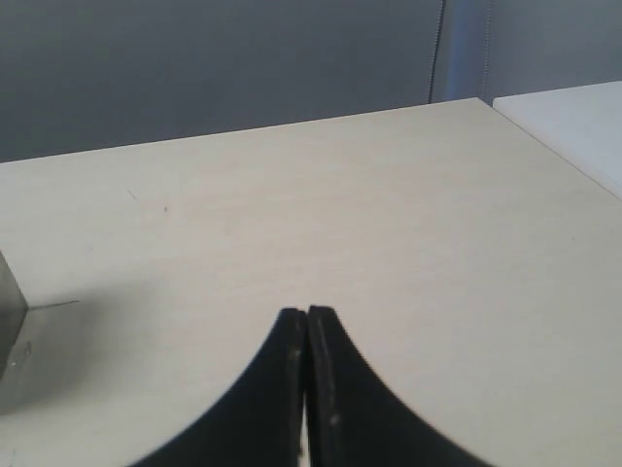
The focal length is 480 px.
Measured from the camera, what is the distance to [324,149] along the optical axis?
600 mm

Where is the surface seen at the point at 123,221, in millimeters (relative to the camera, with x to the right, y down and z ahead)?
(-192, 8, 498)

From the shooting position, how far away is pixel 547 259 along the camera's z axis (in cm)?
40.2

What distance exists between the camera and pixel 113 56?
0.843m

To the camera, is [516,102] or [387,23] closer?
[516,102]

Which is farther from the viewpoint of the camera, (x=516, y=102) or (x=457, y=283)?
(x=516, y=102)

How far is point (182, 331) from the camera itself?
366 millimetres

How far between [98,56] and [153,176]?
39.4cm

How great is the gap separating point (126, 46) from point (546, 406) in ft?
2.689

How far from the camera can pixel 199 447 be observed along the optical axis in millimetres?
63

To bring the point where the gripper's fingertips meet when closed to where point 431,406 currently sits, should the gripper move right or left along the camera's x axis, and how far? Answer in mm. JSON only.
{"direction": "right", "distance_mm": 76}

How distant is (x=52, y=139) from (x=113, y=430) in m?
0.762

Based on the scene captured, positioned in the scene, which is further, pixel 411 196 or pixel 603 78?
pixel 603 78

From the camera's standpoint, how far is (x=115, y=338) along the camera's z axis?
365 millimetres

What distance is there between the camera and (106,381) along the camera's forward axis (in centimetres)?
33.3

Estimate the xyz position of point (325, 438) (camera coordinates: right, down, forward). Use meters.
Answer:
(0.002, 0.033, 0.070)

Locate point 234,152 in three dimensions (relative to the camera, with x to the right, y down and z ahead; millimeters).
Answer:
(-96, -78, 611)

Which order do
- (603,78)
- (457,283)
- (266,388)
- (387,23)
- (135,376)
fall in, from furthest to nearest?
(387,23) > (603,78) > (457,283) > (135,376) > (266,388)

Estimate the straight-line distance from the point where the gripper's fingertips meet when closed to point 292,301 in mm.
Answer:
267

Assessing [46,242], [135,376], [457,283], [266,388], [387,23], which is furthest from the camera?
[387,23]

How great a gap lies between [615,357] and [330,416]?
0.322 m

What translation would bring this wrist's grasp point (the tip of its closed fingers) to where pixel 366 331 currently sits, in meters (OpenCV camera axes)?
(0.042, 0.055, 0.232)

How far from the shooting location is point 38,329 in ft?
1.242

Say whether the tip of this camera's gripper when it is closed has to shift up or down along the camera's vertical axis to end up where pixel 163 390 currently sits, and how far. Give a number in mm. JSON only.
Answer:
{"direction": "down", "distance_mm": 87}

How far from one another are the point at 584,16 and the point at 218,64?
61.6 cm

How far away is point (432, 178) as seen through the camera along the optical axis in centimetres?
52.2

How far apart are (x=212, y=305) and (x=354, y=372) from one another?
1.038ft
